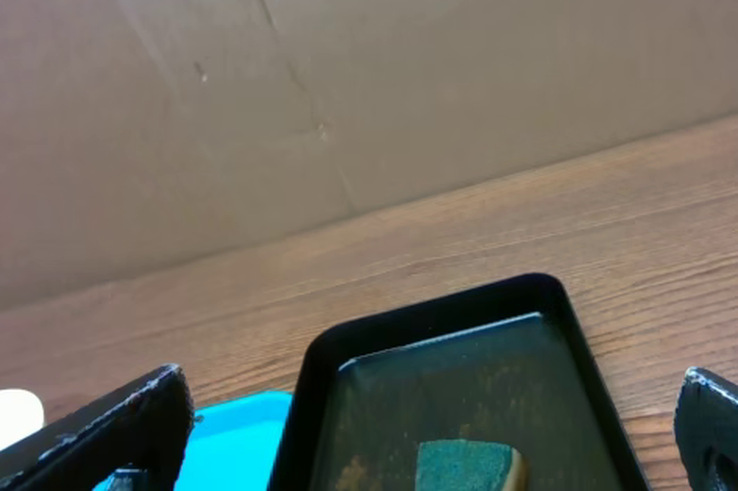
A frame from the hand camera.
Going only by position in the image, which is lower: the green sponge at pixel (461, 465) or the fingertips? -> the green sponge at pixel (461, 465)
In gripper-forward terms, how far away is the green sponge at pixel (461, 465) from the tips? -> 10.9 centimeters
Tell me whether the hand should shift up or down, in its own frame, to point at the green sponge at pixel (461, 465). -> down
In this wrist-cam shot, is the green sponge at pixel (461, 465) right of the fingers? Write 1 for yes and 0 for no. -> 1
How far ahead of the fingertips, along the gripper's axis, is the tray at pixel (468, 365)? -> 20.4 centimeters
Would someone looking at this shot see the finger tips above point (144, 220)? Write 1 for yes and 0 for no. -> 0
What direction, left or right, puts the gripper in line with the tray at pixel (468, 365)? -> right
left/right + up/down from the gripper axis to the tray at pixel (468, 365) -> right 2.5 centimeters, down 17.5 centimeters
